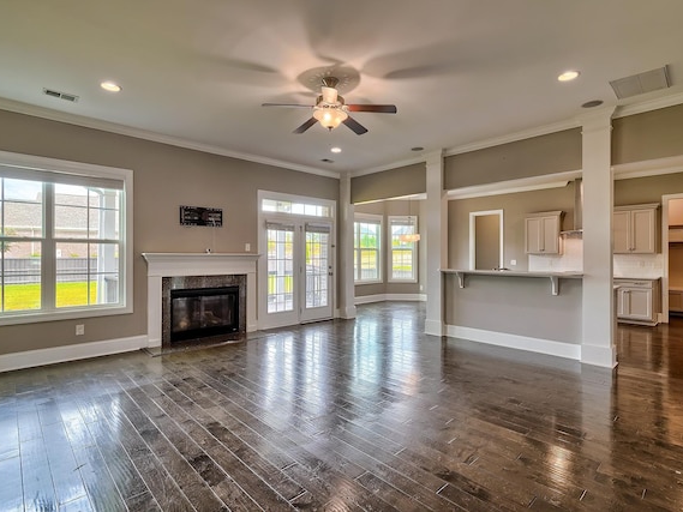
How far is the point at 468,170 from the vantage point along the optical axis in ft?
18.0

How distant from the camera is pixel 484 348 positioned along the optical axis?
5056mm

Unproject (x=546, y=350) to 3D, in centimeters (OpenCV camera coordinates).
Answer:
(273, 126, 474)

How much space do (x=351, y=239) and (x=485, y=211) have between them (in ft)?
12.2

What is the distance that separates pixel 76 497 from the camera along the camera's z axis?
6.64 feet

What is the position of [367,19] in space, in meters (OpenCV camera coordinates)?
(0.19, -1.67, 2.56)

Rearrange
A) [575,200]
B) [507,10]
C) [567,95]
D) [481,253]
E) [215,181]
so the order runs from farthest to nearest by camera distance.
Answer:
[481,253] > [575,200] > [215,181] > [567,95] > [507,10]

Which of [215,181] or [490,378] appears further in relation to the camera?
[215,181]

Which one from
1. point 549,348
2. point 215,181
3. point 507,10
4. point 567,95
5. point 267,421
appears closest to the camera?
point 507,10

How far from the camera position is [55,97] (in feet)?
13.2

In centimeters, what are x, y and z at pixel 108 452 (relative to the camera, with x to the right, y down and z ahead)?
(-153, 130, 246)

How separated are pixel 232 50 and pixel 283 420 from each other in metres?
3.01

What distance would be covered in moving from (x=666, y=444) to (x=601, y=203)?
2.70m

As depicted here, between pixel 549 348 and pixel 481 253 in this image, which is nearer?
pixel 549 348

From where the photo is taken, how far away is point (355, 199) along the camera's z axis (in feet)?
24.3

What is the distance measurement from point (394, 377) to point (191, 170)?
4212mm

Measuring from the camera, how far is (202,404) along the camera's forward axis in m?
3.24

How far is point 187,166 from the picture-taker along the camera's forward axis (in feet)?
18.3

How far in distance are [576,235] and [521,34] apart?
225 inches

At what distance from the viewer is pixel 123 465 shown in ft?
7.57

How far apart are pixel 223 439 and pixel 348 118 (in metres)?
2.88

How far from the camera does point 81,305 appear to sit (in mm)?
4771

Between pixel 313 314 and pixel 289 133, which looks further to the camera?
pixel 313 314
